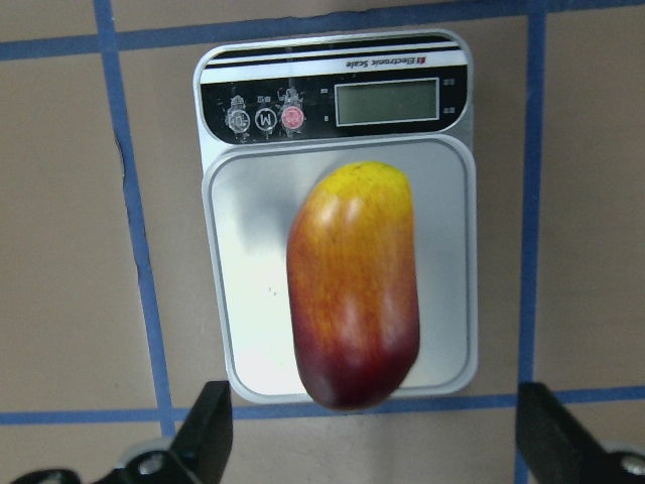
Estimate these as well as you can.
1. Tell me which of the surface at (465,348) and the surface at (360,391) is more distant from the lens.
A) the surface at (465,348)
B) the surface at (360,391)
A)
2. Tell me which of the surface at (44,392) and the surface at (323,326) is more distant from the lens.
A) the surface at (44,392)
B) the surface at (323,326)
A)
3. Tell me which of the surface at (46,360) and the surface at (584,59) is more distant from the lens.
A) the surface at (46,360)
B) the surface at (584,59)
A)
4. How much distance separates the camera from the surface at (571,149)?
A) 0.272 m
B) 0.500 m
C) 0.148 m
A)
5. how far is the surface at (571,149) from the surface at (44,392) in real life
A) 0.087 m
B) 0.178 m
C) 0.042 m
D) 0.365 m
D)
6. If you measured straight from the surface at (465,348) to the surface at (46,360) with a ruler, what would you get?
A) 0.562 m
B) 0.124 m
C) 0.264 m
C)
